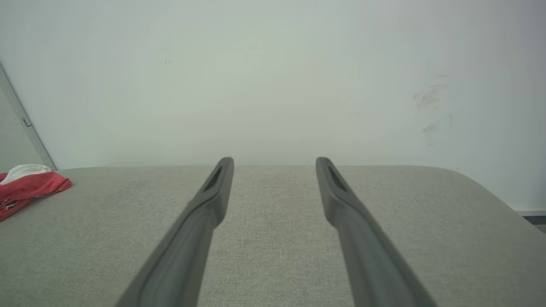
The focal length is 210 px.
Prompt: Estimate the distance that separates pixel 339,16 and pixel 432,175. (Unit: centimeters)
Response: 42.3 centimeters

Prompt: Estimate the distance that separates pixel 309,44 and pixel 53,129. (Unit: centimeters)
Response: 96.5 centimeters

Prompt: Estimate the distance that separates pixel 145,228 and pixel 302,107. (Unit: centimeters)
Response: 47.6 centimeters

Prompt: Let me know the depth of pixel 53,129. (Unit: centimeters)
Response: 74.7 centimeters

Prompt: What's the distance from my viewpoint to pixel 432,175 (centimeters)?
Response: 41.7 centimeters

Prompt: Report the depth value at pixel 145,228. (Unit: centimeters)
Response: 31.1 centimeters

